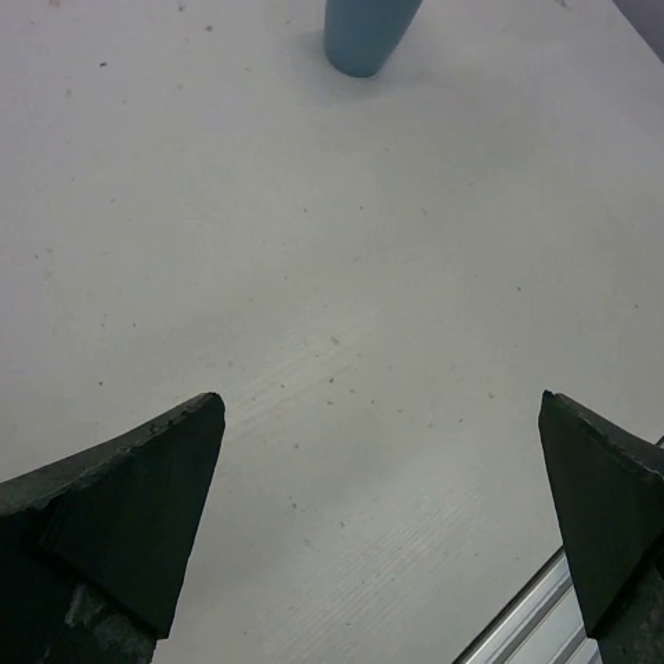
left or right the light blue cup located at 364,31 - Left
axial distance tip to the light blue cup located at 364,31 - 385 millimeters
